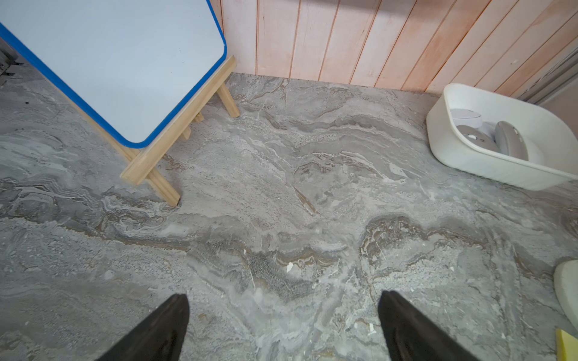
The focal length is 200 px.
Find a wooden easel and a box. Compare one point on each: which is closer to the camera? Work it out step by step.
Wooden easel: pixel (109, 62), depth ~ 18.6 cm
Box: pixel (487, 168), depth ~ 34.8 cm
Comparison: 18.6 < 34.8
Closer: wooden easel
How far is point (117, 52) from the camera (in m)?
0.191
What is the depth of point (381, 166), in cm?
35.6
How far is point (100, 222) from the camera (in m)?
0.261
